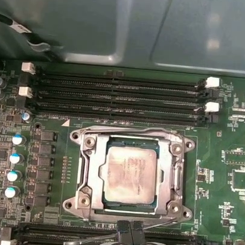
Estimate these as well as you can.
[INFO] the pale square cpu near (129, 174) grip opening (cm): 3.9
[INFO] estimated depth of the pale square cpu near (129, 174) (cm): 18.6
